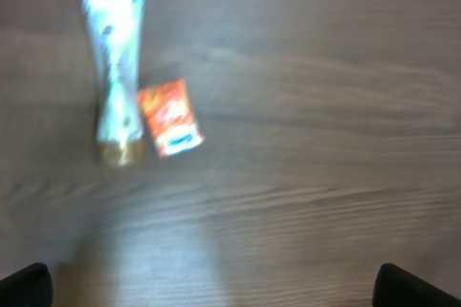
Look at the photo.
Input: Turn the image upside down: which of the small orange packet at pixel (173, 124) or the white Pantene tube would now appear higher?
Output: The small orange packet
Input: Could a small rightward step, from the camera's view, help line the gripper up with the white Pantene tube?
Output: No
